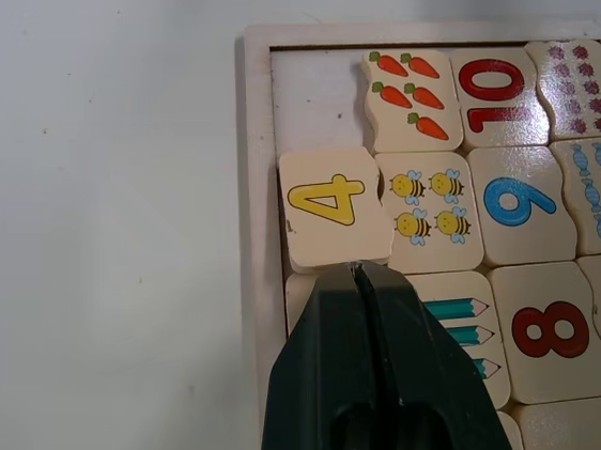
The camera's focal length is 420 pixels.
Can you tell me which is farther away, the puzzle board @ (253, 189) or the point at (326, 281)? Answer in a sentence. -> It's the puzzle board @ (253, 189).
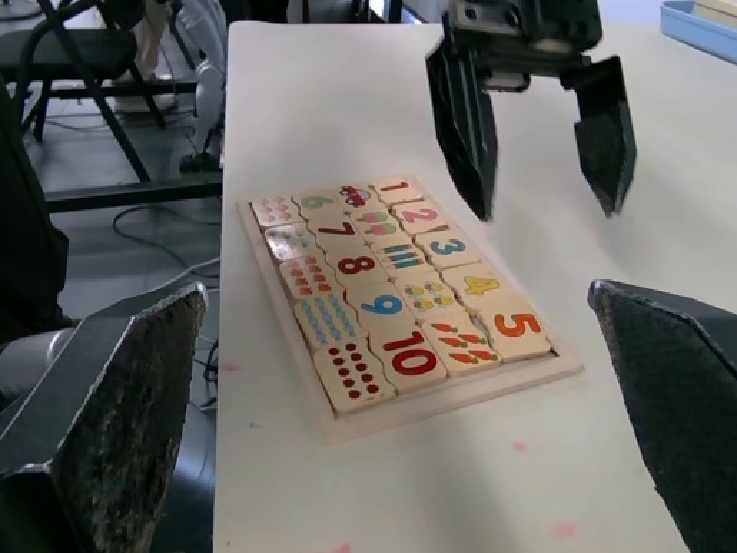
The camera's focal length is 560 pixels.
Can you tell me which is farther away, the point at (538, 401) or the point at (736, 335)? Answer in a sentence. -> It's the point at (538, 401).
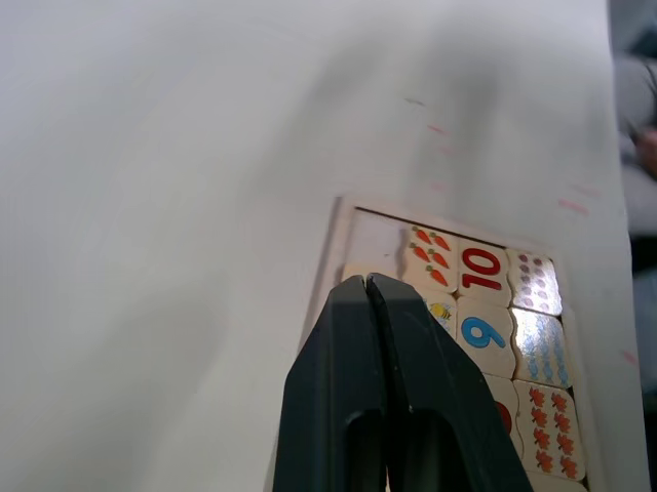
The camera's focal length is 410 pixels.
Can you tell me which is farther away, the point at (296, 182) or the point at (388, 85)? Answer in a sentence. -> It's the point at (388, 85).
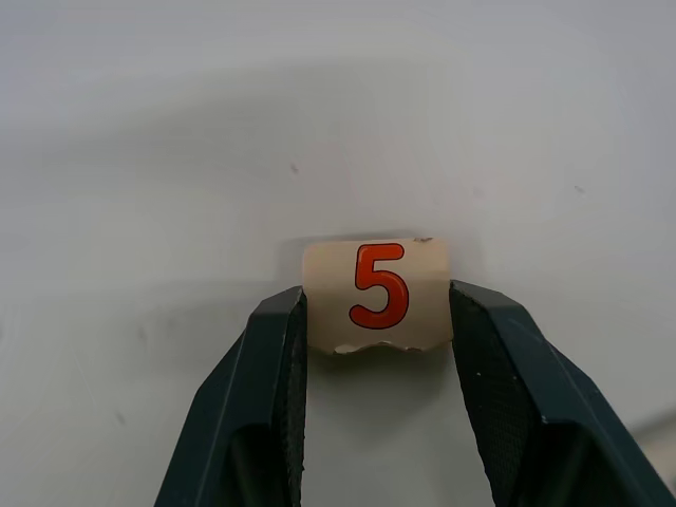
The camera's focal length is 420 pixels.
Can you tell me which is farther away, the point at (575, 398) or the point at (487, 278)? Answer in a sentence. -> It's the point at (487, 278).
